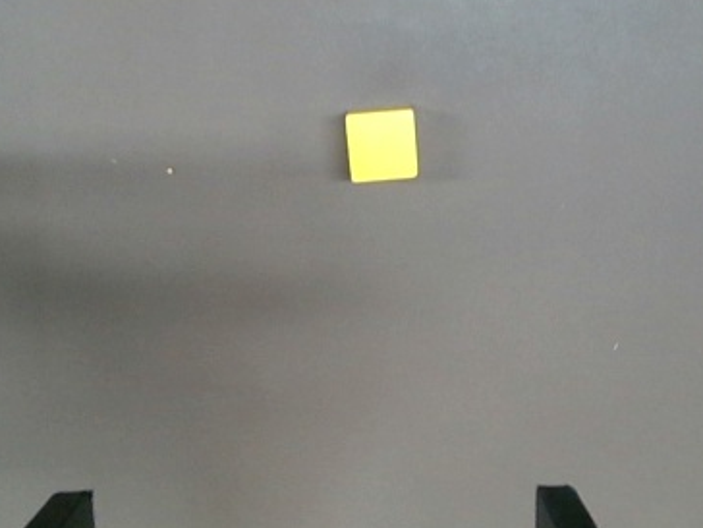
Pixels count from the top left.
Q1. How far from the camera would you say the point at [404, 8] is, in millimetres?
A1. Approx. 553 mm

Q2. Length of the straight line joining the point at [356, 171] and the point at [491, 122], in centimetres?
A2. Approx. 11.7 cm

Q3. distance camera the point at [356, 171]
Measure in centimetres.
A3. Approx. 54.4 cm

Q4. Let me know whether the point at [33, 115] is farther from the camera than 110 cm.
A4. No

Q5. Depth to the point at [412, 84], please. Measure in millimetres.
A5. Approx. 569 mm

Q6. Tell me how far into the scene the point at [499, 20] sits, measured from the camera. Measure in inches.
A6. Approx. 21.8 in

